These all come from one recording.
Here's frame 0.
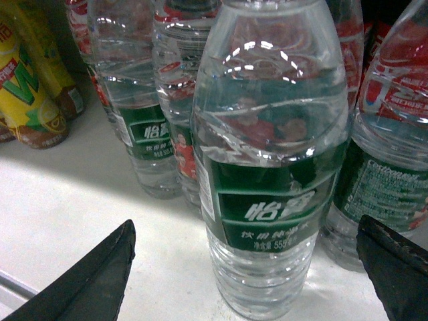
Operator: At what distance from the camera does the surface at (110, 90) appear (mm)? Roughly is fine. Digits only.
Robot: 210
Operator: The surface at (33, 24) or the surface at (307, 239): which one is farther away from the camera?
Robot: surface at (33, 24)
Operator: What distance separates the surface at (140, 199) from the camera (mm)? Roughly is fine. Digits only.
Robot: 290
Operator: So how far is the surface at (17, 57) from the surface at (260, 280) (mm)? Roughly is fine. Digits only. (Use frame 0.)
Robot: 342
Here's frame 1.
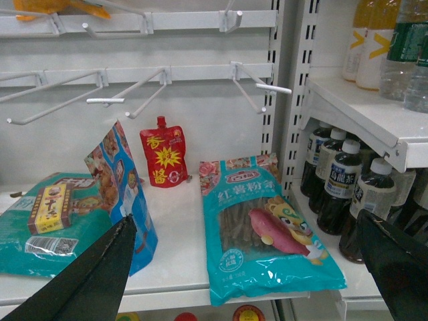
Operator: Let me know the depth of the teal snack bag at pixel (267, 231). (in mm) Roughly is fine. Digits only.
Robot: 460
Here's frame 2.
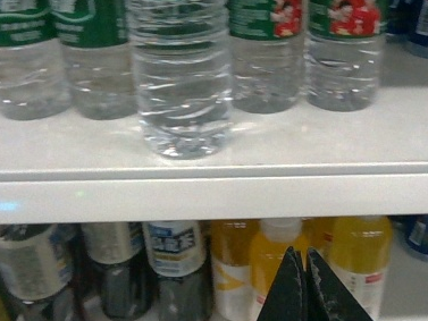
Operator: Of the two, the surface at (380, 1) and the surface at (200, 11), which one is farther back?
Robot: surface at (380, 1)
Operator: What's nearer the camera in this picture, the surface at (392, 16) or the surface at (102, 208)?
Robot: surface at (102, 208)
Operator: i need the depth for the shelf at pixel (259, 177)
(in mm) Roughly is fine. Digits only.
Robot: 306
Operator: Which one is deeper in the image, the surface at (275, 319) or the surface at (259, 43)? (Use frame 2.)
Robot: surface at (259, 43)
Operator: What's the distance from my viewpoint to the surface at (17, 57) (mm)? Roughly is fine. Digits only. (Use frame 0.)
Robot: 294
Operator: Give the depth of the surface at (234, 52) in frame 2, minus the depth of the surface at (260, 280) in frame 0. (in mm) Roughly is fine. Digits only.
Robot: 217
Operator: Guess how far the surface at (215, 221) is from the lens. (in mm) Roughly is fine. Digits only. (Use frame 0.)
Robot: 115
